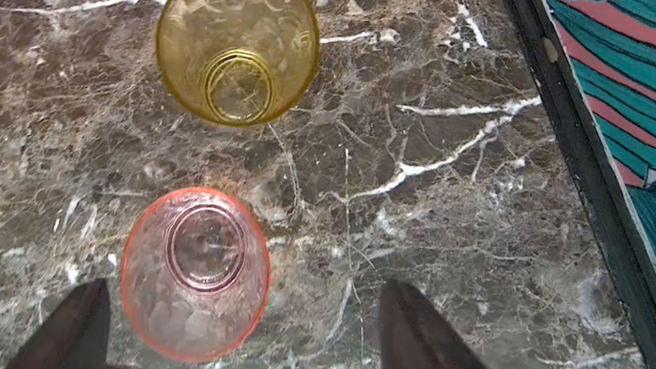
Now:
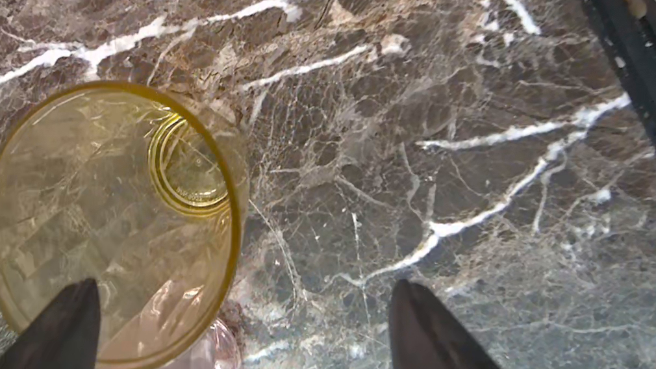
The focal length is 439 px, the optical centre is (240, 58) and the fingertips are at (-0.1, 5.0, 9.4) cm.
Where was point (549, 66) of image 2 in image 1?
[491, 69]
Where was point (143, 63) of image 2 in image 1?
[205, 14]
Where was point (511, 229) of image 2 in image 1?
[456, 176]
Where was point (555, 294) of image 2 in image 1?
[483, 228]
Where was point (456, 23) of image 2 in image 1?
[433, 29]
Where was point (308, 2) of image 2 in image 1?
out of view
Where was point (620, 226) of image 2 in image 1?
[529, 186]
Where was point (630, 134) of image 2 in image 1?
[540, 123]
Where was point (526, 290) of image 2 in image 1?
[463, 222]
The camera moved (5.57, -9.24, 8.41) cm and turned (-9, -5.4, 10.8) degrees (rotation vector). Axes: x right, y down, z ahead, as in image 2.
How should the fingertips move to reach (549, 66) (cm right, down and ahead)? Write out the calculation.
In image 1: (491, 69)
Lens distortion: small
With the camera's turn undone = (491, 69) rotated by (9, 5.4, -10.8) degrees = (545, -57)
Parallax in y = -57 - 66 = -123 px
Pixels from centre = -57 - 58 = -115 px
Depth = (focal length × move down - pixels from centre × move ahead) / parallax = (439 × (-9.24) - (-115) × 8.41) / (-123) = (-4056.36 - (-967.15)) / (-123) = -3089.21 / (-123) = 25.1 cm
Right of the camera = (x - centre x) × depth / focal length = (549 - 240) × 25.1 / 439 = 17.7 cm
Down from the camera = (y - centre y) × depth / focal length = (66 - 58) × 25.1 / 439 = 0.5 cm
From the fingertips = (right, down, depth) - fingertips = (17.7, 0.5, 25.1) - (-0.1, 5.0, 9.4) = (17.8, -4.5, 15.7) cm
Would the fingertips close on that exact spot? no
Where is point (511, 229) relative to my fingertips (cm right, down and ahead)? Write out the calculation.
In image 1: (456, 176)
Lens distortion: small
With the camera's turn undone = (456, 176) rotated by (9, 5.4, -10.8) degrees = (517, 62)
Parallax in y = 62 - 229 = -167 px
Pixels from centre = 62 - 58 = 4 px
Depth = (focal length × move down - pixels from centre × move ahead) / parallax = (439 × (-9.24) - 4 × 8.41) / (-167) = (-4056.36 - 33.64) / (-167) = -4090 / (-167) = 24.5 cm
Right of the camera ≈ 15.2 cm
Down from the camera ≈ 8.9 cm
From the fingertips = (right, down, depth) - fingertips = (15.2, 8.9, 24.5) - (-0.1, 5.0, 9.4) = (15.3, 3.9, 15.1) cm
Would the fingertips close on that exact spot? no
